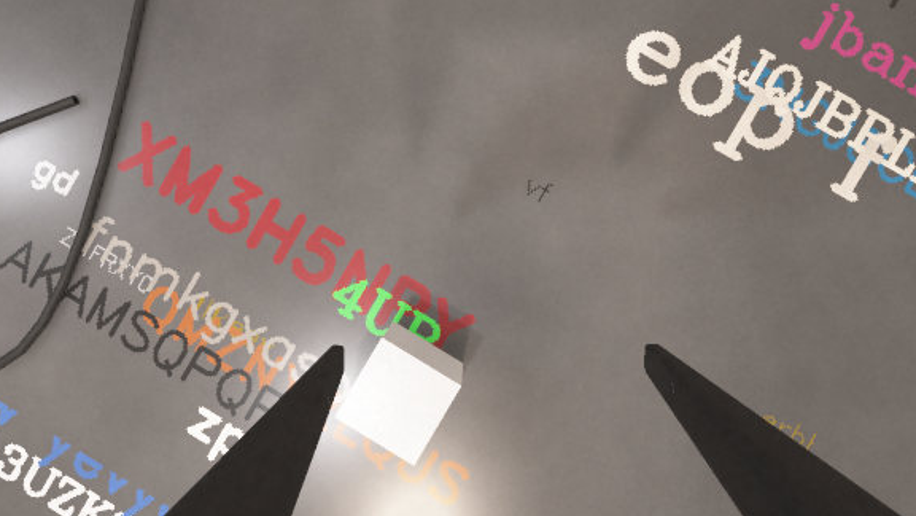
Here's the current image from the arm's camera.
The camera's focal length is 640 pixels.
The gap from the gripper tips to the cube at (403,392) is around 72 mm.
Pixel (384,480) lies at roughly 238 mm from the camera.
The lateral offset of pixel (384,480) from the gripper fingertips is 35 mm left.
